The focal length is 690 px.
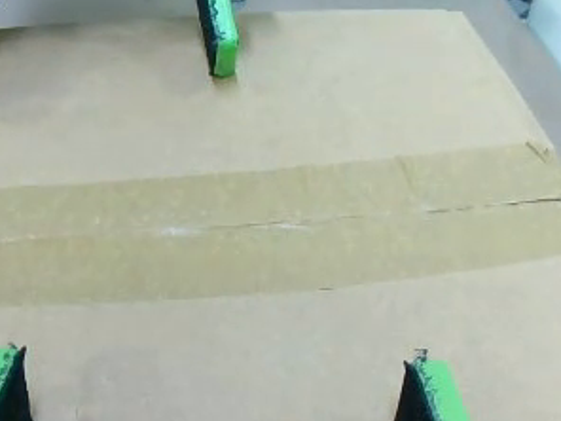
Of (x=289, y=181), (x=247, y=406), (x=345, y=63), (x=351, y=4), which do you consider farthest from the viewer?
(x=351, y=4)

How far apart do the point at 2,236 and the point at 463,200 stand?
5.43 inches

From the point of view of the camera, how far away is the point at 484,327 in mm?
175

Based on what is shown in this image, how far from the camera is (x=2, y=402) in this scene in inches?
4.70

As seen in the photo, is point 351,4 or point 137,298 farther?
point 351,4

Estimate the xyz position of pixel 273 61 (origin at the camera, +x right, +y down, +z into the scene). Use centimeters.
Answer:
(-0.2, -5.6, 25.4)

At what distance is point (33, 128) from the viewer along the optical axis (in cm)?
22.0

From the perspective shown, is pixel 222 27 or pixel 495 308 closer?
pixel 495 308

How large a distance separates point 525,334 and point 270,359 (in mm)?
68

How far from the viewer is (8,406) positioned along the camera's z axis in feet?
0.404

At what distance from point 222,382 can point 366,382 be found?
34 millimetres

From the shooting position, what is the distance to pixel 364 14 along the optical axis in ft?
0.934

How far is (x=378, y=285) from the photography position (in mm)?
183

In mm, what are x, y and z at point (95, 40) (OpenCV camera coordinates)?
(-72, -68, 260)

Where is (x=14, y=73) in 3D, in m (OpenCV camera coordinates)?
(-0.100, -0.053, 0.242)

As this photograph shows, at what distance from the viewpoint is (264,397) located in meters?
0.156

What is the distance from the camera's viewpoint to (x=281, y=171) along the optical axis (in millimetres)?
212

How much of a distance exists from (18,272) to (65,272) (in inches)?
0.53

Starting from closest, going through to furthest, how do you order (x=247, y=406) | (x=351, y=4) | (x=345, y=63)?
(x=247, y=406), (x=345, y=63), (x=351, y=4)

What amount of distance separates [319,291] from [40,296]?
73 millimetres

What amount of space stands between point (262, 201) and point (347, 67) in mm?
79

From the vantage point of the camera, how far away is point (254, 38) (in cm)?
26.5

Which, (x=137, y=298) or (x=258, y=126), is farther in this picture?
(x=258, y=126)
